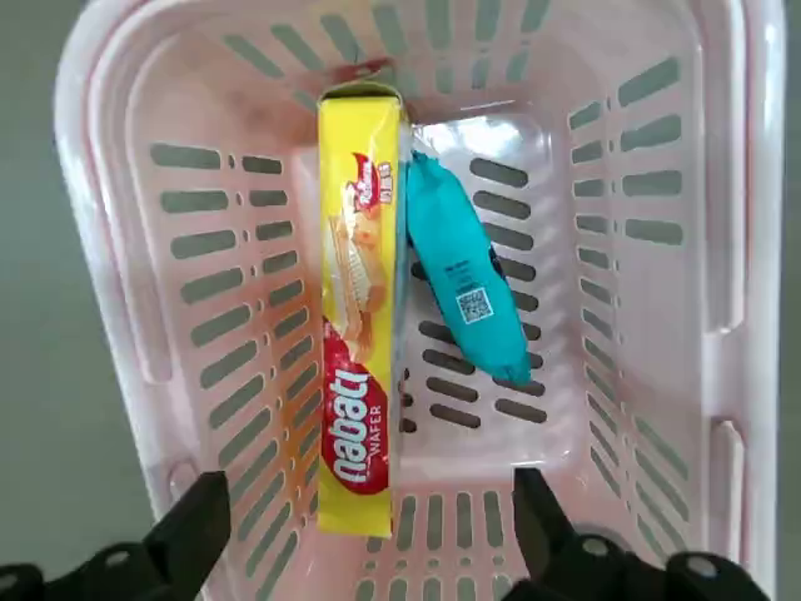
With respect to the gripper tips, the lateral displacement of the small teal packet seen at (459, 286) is 37 mm right.
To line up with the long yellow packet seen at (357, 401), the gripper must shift left.
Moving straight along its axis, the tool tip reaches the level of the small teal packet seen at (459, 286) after 95 mm.
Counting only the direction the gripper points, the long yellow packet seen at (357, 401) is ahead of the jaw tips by 54 mm.
